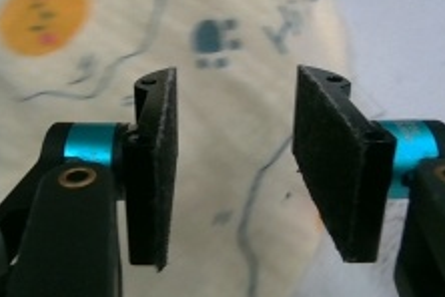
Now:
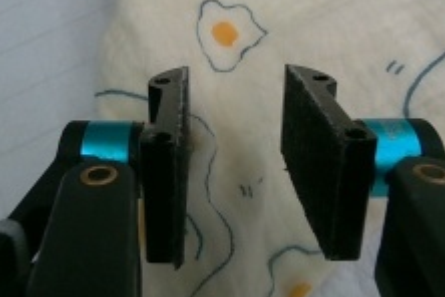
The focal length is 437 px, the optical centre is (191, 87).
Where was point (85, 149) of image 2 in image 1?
on the gripper
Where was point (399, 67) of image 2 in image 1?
hidden
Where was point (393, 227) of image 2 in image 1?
on the gripper
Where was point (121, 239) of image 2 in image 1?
on the gripper
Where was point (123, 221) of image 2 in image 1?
on the gripper
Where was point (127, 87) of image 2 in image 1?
hidden
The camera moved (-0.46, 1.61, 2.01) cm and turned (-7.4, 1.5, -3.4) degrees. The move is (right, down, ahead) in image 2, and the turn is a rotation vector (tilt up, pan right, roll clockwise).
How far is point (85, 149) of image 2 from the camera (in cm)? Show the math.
Same point in image 1: it moves with the camera, so can't triangulate
Depth by eye ≈ 7.8 cm
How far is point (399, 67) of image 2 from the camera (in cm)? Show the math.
Same point in image 1: hidden, so can't triangulate
Depth by eye ≈ 13.9 cm
